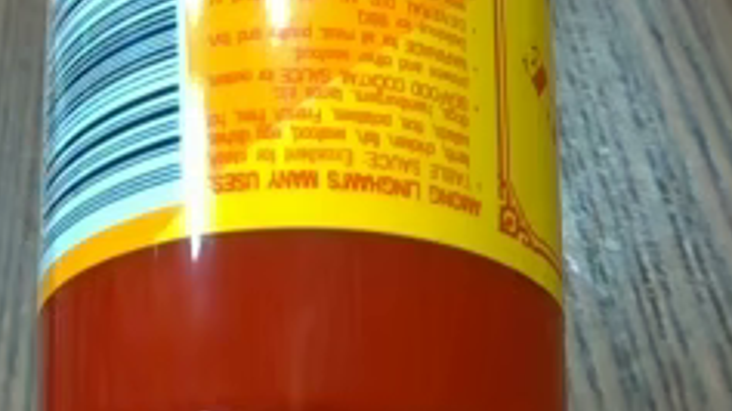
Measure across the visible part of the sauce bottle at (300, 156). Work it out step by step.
Physical size ≈ 4.4 cm
Endpoints: (47, 156), (554, 156)
Size in pixels = 554 - 47 = 507 px
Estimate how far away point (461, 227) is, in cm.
7.6
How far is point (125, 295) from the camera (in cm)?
7.5
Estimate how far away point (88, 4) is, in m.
0.09
